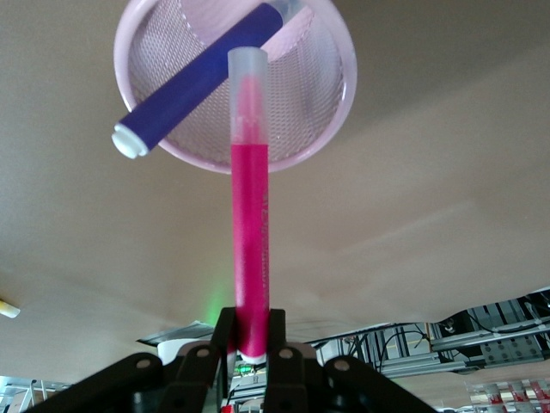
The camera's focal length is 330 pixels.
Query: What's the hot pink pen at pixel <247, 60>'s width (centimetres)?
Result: 1.3 centimetres
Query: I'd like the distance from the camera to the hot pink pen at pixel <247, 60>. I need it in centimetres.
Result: 11.4 centimetres
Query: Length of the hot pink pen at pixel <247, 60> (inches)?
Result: 4.8 inches
